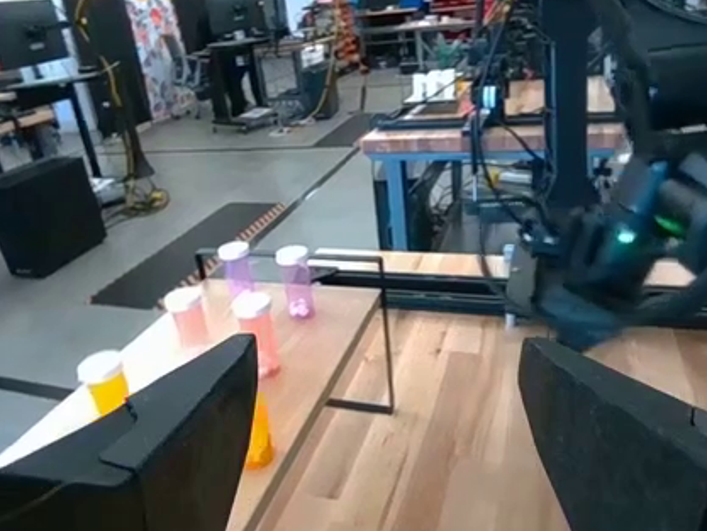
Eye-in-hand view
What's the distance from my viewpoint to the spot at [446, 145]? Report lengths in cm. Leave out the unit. 175
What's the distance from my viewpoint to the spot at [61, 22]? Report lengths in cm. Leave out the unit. 366
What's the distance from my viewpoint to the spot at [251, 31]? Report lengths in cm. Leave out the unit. 544
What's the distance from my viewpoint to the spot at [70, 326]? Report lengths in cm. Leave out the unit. 262
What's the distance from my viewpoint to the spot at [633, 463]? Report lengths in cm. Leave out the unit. 7
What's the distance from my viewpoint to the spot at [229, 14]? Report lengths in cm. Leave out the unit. 533
